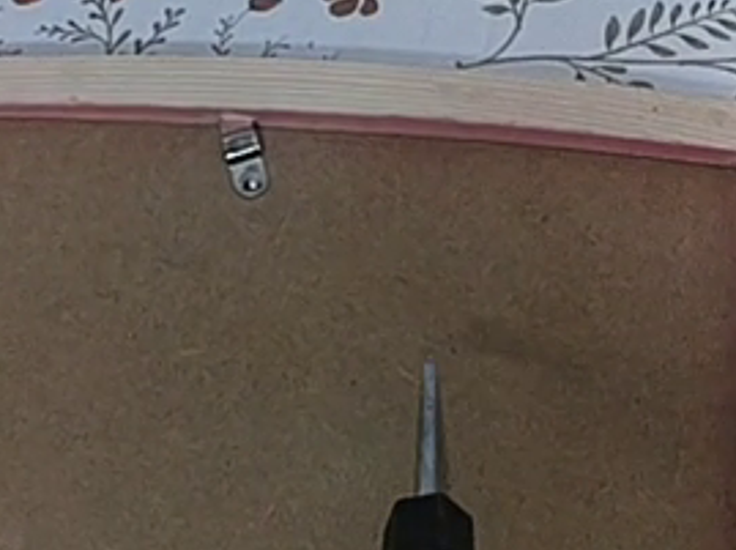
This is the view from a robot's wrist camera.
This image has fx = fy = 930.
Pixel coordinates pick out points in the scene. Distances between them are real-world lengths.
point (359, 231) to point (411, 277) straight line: 1.5 cm.
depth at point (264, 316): 19.5 cm.
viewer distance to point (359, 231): 20.0 cm.
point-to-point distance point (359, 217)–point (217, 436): 5.6 cm.
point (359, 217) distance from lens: 20.2 cm.
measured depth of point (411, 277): 19.6 cm.
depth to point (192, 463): 18.5 cm.
